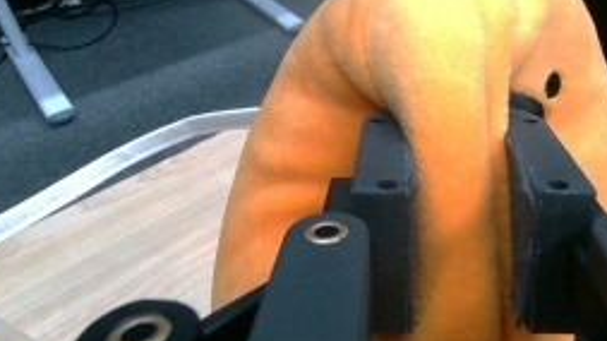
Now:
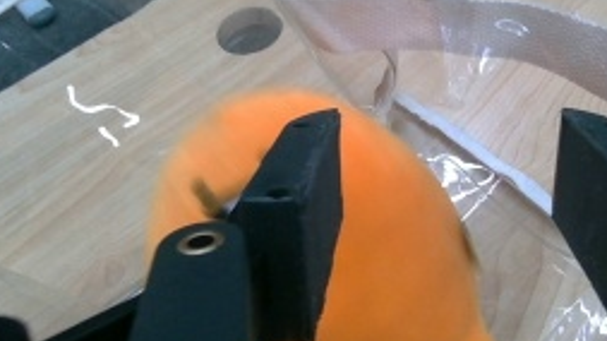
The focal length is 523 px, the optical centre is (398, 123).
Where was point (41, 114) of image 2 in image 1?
[103, 232]
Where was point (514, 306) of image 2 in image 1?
out of view
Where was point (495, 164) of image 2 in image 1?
hidden
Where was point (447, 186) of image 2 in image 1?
hidden
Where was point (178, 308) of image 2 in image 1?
on the gripper
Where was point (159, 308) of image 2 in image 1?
on the gripper
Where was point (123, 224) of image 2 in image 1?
out of view
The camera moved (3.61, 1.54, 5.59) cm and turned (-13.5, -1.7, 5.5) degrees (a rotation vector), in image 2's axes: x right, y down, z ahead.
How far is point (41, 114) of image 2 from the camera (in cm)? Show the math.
In image 1: (103, 232)
Lens distortion: small
Corrected for the turn = (103, 232) rotated by (13.5, 1.7, -5.5) degrees = (136, 132)
Parallax in x = 136 - 41 = 95 px
Pixels from centre = 136 - 398 = -262 px
Depth = (focal length * move right - pixels from centre * move ahead) / parallax = (523 * 3.61 - (-262) * 5.59) / 95 = (1888.03 - (-1464.58)) / 95 = 3352.61 / 95 = 35.3 cm
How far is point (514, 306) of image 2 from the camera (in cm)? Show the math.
In image 1: out of view, so can't triangulate
Estimated depth ~ 27.3 cm
